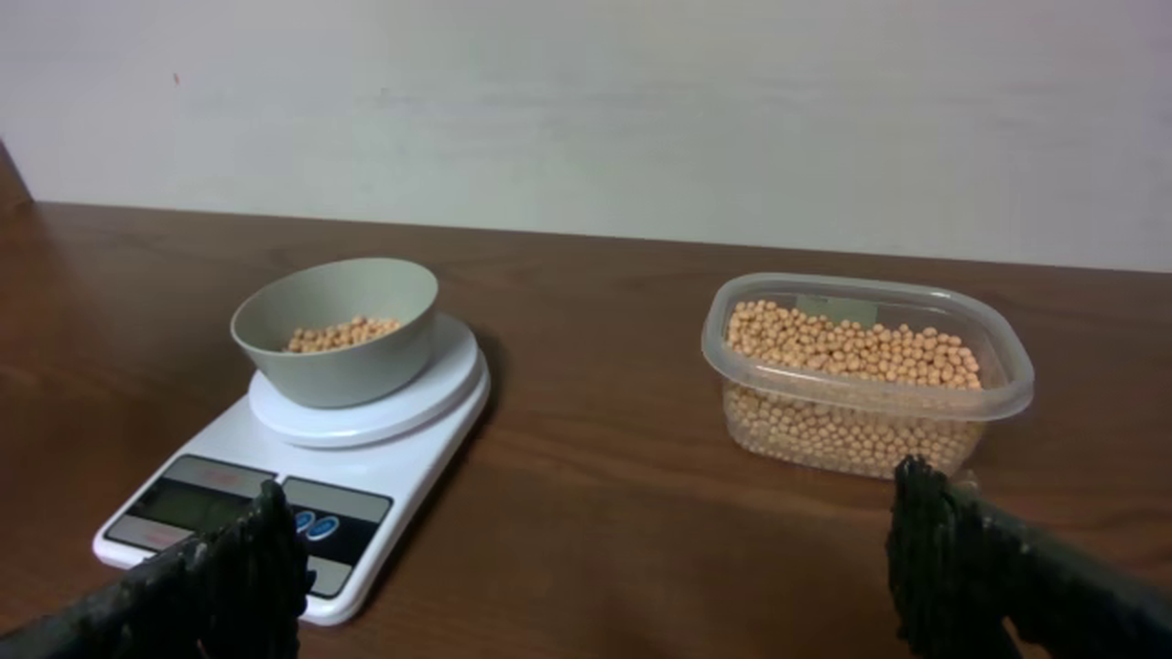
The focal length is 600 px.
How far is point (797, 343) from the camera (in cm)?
36.3
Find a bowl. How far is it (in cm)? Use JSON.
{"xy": [359, 286], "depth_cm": 40.9}
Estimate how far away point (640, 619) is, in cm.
26.5
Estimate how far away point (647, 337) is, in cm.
46.5
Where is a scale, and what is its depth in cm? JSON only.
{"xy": [356, 458], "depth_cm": 32.9}
